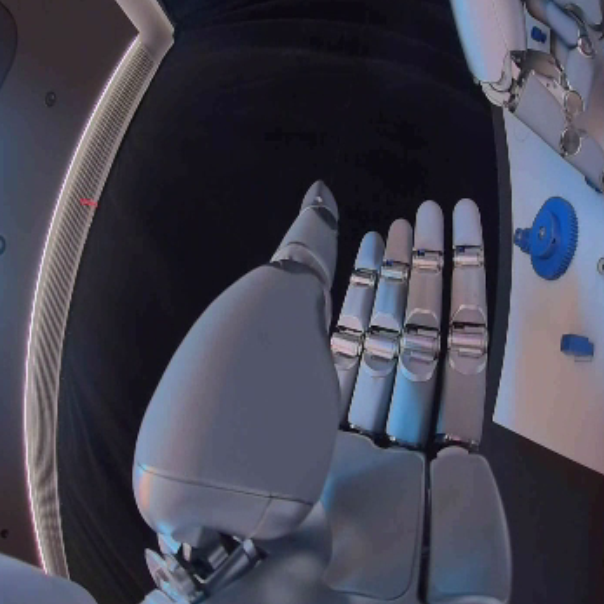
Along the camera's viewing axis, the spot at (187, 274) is 69 centimeters out.
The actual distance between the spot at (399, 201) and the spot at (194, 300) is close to 62 centimeters.
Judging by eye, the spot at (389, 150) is 61 centimeters from the camera.
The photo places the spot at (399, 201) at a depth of 58 centimeters.
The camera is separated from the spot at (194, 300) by 66 centimeters.
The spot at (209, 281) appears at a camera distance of 66 centimeters.
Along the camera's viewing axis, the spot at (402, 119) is 62 centimeters out.
